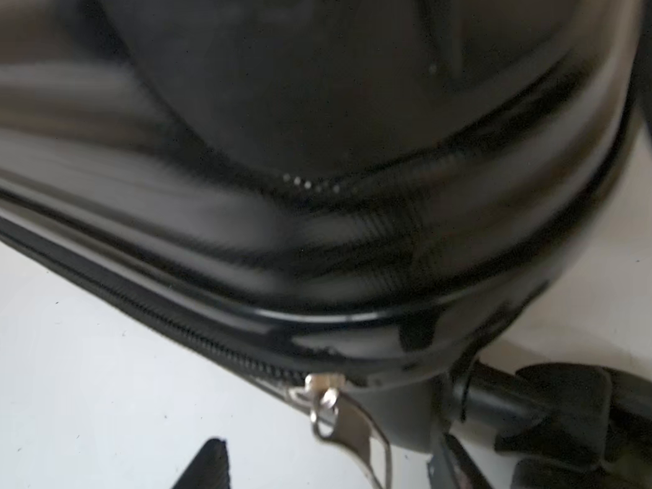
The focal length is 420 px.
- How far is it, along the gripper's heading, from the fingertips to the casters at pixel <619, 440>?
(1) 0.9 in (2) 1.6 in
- 1
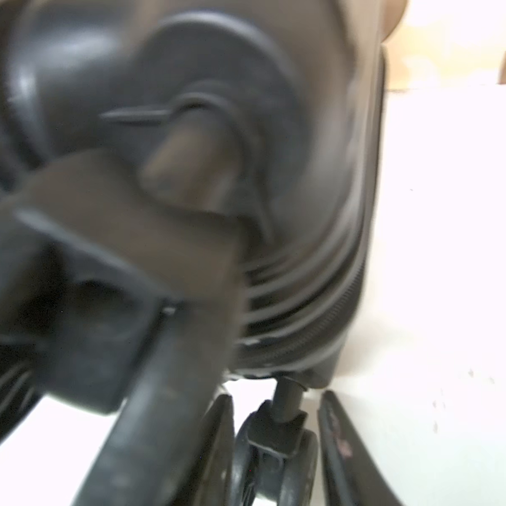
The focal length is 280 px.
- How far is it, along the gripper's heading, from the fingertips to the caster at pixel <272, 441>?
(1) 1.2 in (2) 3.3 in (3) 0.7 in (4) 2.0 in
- 1
